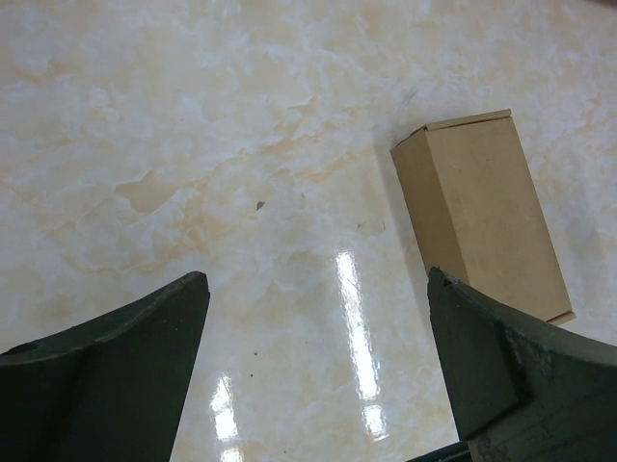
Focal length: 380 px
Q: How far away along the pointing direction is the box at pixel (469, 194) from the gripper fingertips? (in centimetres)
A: 13.2
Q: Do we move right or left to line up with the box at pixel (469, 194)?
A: right
